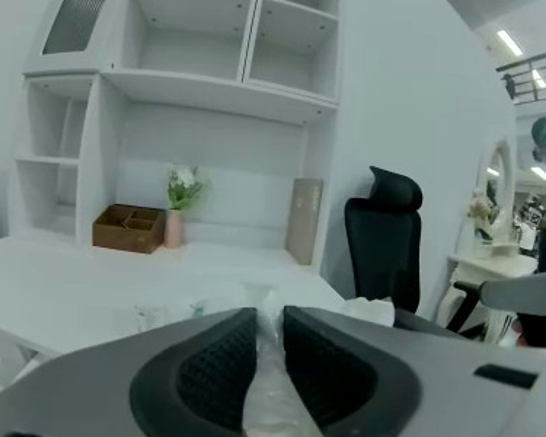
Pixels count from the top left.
Operator: Which is at less depth: the point at [198, 133] or the point at [143, 283]? Tell me briefly.
Robot: That's the point at [143, 283].
Operator: Which lies at a shorter distance from the camera: the point at [427, 219] or the point at [185, 287]? Tell me briefly.
Robot: The point at [185, 287] is closest.
Operator: Is the point at [109, 207] nearer than 40 cm to the camera or not?
Robot: No
